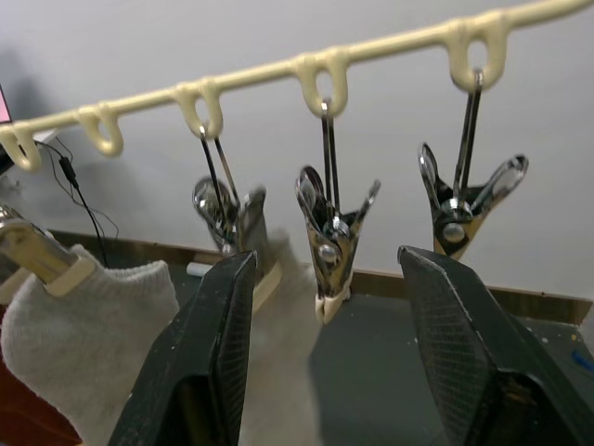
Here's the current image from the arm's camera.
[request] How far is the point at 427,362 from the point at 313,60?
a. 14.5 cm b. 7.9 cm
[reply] a.
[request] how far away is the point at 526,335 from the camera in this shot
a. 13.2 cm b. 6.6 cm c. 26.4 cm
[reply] b.
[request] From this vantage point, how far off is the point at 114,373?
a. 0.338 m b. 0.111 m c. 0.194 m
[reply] c.
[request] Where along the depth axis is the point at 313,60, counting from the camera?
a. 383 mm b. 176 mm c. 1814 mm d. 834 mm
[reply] b.
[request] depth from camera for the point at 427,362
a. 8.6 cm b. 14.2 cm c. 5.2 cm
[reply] a.
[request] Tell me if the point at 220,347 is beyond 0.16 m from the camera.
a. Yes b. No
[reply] b.
